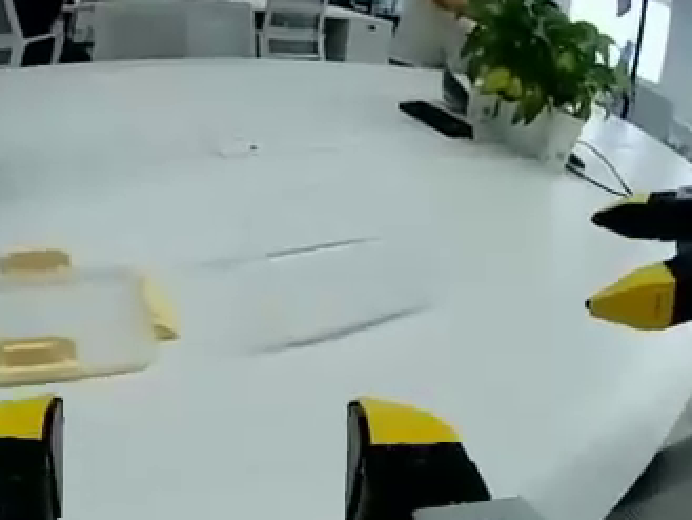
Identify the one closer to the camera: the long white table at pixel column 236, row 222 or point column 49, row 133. The long white table at pixel column 236, row 222 is nearer the lens.
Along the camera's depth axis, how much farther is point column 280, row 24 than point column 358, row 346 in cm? Point column 280, row 24 is 261 centimetres farther back.
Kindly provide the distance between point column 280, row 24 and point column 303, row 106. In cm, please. ~261 centimetres
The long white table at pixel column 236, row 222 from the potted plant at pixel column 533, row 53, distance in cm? Somewhere around 64 centimetres.
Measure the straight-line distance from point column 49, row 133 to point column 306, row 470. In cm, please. About 58 centimetres apart.
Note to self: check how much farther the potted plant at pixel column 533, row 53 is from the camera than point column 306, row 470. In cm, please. 47 centimetres behind.
